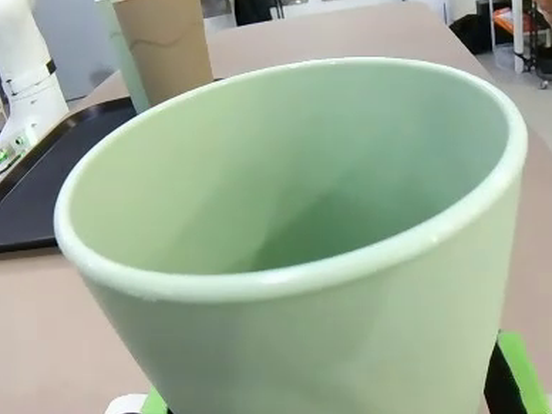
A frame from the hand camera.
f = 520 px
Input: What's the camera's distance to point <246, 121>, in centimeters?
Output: 12 centimeters
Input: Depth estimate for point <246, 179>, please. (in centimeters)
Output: 12 centimeters
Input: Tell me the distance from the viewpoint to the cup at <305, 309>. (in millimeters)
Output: 58 millimeters
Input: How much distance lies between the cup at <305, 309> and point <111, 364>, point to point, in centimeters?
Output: 25 centimeters
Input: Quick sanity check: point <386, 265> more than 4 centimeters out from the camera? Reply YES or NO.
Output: YES
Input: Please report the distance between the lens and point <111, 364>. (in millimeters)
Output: 277 millimeters
